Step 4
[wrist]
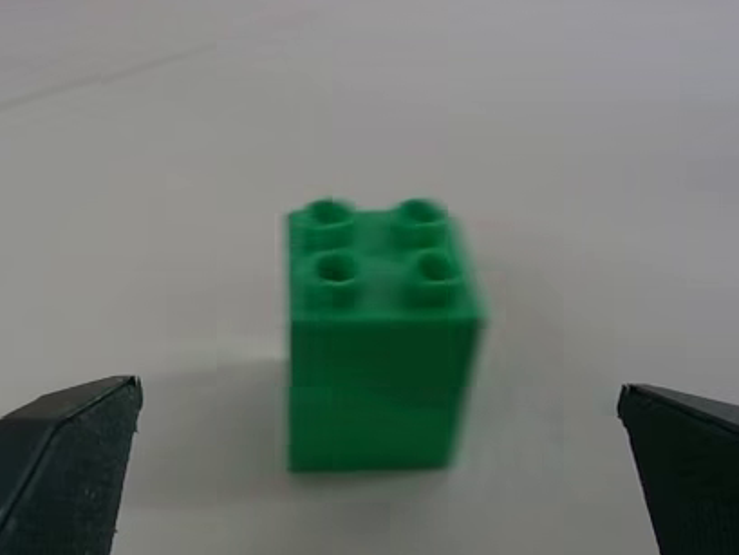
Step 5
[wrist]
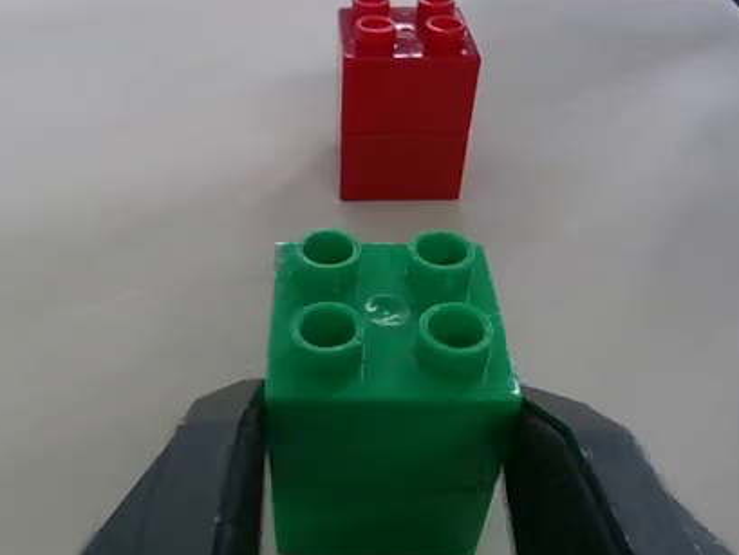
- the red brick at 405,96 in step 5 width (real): 3.1 centimetres.
